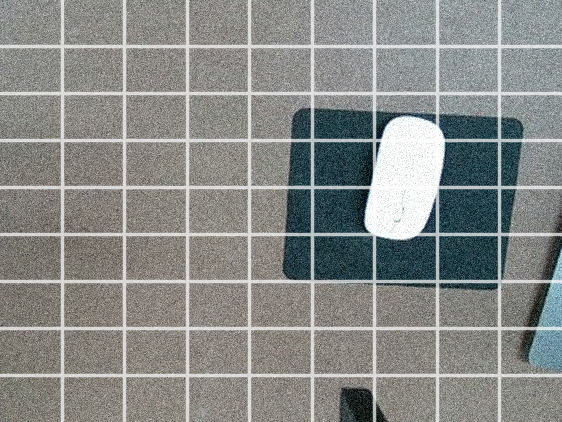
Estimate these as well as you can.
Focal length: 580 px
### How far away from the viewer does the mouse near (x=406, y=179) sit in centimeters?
52 cm.

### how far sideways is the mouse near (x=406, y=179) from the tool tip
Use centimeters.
Right: 19 cm.

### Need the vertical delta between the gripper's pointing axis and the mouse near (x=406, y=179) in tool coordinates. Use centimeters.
Up: 3 cm.

